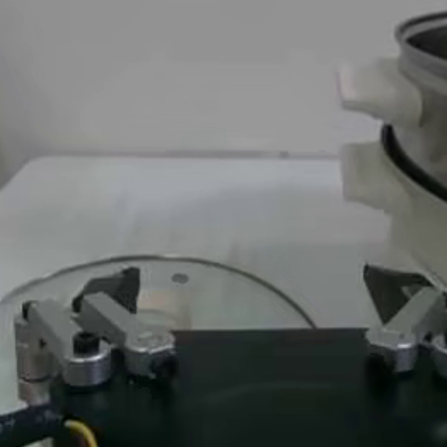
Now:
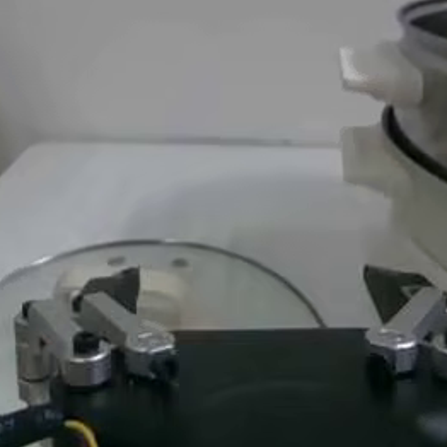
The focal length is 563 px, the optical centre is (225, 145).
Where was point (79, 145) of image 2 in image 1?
[78, 159]
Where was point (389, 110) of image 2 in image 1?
[388, 128]
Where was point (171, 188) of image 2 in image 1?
[171, 202]
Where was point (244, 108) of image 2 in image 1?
[243, 121]
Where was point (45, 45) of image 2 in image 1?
[44, 59]
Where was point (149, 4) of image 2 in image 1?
[147, 18]
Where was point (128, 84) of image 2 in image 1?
[127, 98]
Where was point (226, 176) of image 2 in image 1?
[225, 190]
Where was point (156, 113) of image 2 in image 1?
[155, 126]
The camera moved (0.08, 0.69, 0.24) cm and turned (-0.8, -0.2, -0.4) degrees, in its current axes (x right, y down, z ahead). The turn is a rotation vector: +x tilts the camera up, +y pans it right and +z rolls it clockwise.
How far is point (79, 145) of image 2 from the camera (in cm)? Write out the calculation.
Match in image 1: (78, 159)
Lens distortion: small
Without the rotation = (78, 159) rotated by (0.8, 0.2, 0.4) degrees = (80, 150)
Shift in y = 150 − 145 = 5 px, too small to triangulate
Depth ≈ 72.7 cm
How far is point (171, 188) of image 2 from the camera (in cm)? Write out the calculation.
Match in image 1: (171, 202)
Lens distortion: small
Without the rotation = (171, 202) rotated by (0.8, 0.2, 0.4) degrees = (173, 194)
Shift in y = 194 − 188 = 6 px, too small to triangulate
Depth ≈ 61.7 cm
